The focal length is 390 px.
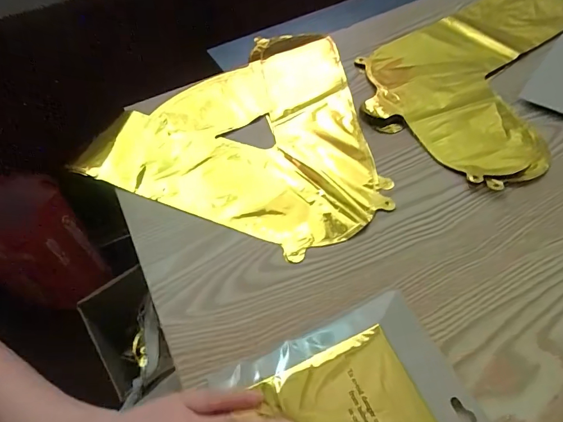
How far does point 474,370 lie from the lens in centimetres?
29.7

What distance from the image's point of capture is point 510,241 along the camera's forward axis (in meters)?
0.359

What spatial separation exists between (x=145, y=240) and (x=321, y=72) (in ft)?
1.045

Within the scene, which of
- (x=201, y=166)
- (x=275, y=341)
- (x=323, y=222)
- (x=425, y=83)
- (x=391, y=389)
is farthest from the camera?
(x=425, y=83)

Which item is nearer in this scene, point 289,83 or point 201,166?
point 201,166

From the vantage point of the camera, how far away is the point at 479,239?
36.3 cm

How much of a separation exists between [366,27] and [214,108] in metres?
0.287

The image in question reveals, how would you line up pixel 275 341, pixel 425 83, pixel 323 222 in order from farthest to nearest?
pixel 425 83 → pixel 323 222 → pixel 275 341

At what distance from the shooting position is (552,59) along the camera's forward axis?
514 millimetres

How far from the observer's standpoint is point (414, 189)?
0.401m

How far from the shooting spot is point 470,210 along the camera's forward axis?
0.383 meters

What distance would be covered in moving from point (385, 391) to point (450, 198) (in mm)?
199

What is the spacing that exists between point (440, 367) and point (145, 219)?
28.6 cm

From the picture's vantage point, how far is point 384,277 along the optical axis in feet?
1.119

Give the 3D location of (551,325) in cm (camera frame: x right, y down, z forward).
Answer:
(20.5, 8.6, 31.5)

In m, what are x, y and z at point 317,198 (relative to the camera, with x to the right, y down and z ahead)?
(0.035, -0.013, 0.389)

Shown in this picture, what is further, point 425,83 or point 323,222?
point 425,83

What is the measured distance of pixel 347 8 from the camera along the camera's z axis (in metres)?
0.672

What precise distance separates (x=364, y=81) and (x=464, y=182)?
0.192 m

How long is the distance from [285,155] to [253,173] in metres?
0.043

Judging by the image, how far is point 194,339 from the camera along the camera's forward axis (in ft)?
1.030

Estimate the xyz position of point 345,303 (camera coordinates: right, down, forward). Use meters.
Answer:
(0.051, 0.075, 0.328)
